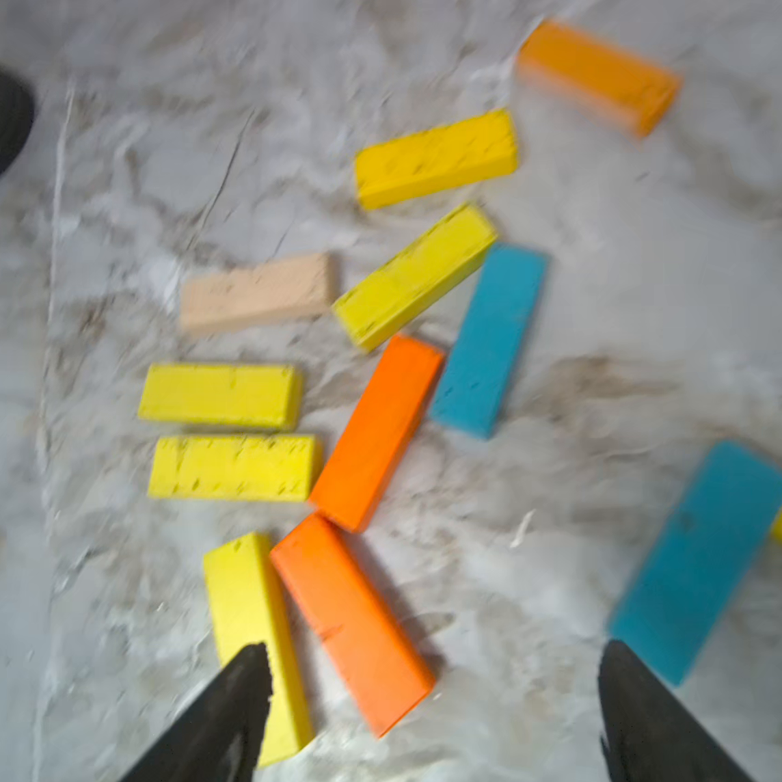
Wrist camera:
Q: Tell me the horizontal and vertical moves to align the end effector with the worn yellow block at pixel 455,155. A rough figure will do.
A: Move 0 inches right and 4 inches up.
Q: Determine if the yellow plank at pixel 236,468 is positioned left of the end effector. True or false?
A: true
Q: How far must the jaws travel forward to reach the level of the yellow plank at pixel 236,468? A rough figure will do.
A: About 5 inches along the axis.
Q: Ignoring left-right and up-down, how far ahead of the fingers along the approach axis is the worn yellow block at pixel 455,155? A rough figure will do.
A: 9 inches forward.
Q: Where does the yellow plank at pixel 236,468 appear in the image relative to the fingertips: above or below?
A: In the image, the yellow plank at pixel 236,468 is above the fingertips.
